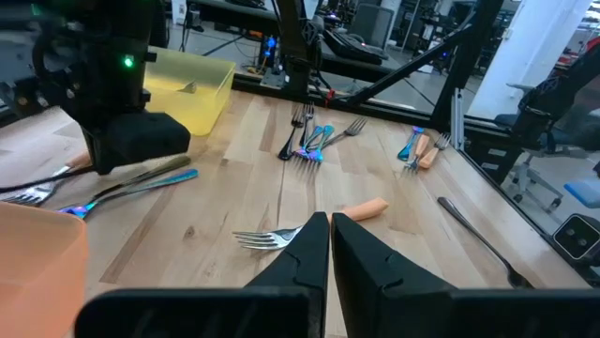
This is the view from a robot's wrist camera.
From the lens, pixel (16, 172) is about 0.319 meters away.
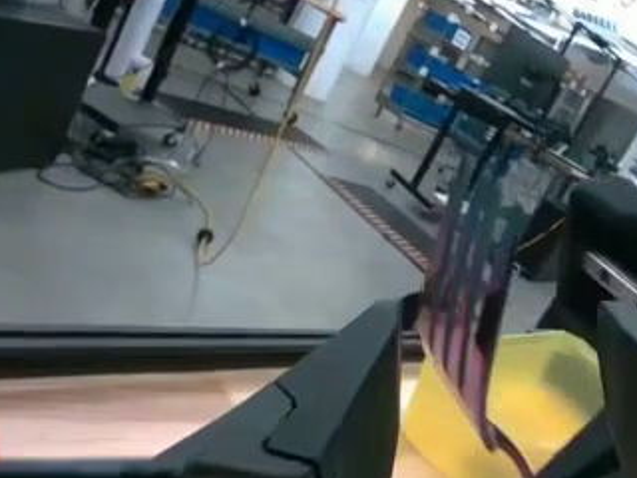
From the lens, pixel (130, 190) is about 2.897 meters away.
